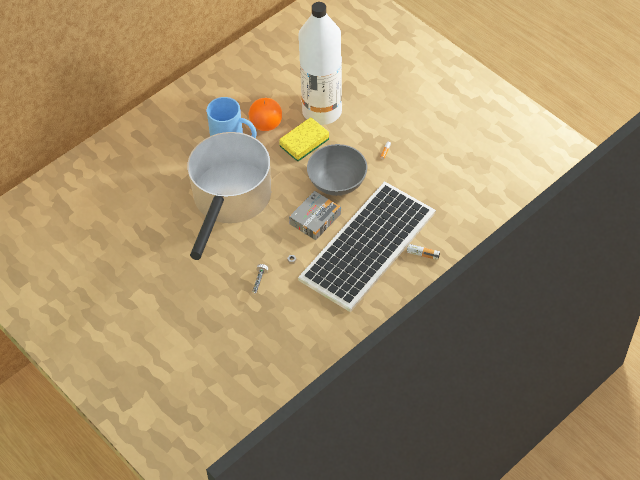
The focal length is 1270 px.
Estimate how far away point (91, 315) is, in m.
2.504
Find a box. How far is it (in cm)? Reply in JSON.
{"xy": [315, 215], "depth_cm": 260.2}
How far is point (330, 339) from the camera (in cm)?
246.1
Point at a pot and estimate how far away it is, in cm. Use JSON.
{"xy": [228, 181], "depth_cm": 268.9}
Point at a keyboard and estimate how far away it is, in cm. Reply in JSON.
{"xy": [366, 246], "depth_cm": 256.7}
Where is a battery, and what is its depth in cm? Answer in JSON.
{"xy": [423, 251], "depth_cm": 255.6}
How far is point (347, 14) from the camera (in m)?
2.978
